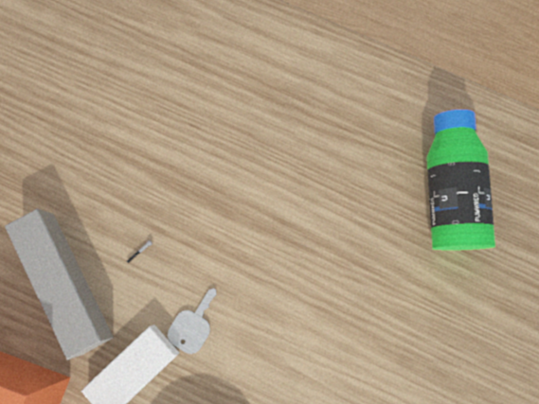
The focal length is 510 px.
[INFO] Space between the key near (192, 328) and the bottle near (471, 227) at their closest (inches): 6.5
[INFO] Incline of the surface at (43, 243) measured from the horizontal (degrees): 0
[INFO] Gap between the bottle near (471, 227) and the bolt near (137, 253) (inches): 8.4
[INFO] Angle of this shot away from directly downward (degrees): 10
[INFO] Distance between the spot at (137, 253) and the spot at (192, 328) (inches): 2.8
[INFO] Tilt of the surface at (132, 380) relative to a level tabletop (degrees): 0
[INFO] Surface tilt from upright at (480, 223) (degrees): 74
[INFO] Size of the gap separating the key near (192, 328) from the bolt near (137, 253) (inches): 2.2
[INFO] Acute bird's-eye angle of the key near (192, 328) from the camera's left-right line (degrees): 59
